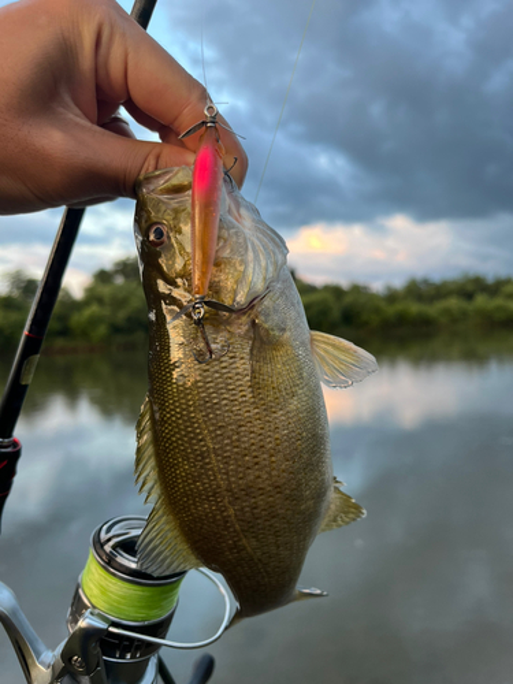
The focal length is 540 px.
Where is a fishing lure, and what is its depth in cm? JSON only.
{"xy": [204, 218], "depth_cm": 22.1}
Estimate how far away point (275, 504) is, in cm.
26.7
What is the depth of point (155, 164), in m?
0.274
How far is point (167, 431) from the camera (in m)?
0.269
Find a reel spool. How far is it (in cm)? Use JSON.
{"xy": [130, 595], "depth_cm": 28.2}
